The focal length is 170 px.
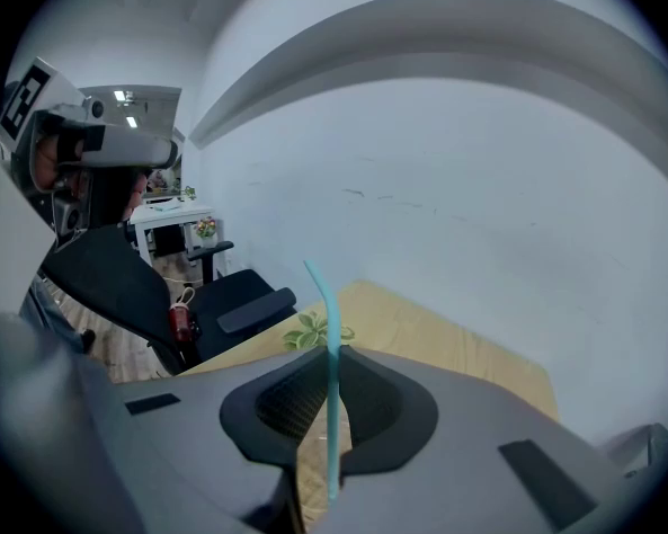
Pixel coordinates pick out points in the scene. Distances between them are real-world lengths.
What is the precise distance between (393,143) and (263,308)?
0.571m

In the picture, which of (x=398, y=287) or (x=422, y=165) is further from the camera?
(x=398, y=287)

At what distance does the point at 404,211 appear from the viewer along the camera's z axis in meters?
0.391

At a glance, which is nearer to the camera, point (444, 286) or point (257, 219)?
point (444, 286)

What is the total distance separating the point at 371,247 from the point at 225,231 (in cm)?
125.2

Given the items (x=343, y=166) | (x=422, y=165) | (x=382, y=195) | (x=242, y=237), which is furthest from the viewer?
(x=242, y=237)

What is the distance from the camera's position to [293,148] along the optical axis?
0.570 metres

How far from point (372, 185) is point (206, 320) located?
791 mm

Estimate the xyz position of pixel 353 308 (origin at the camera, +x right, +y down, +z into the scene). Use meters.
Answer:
(0.044, 0.096, 0.389)

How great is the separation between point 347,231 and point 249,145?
788 mm

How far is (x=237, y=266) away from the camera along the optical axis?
4.032ft

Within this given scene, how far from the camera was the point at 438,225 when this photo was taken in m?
0.348

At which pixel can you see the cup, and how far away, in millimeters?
(315, 334), 206 millimeters

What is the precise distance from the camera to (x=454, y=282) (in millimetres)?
354

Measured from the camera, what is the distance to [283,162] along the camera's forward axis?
2.050 feet

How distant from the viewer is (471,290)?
331mm

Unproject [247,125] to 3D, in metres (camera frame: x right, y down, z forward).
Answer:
(-0.504, -0.796, 0.739)

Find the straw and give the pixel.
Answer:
(332,366)

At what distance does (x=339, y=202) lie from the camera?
1.667 ft
